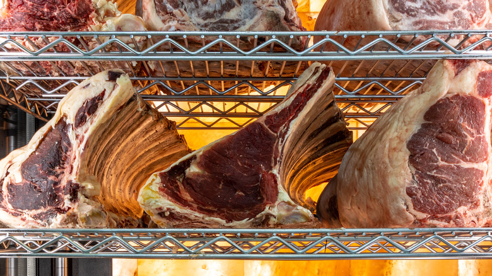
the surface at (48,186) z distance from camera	25.4 in
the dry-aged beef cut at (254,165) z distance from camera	25.4 in
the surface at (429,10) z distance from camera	26.5 in
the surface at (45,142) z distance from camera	25.7 in
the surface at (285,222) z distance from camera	25.0 in
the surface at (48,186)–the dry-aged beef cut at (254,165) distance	11.7 in
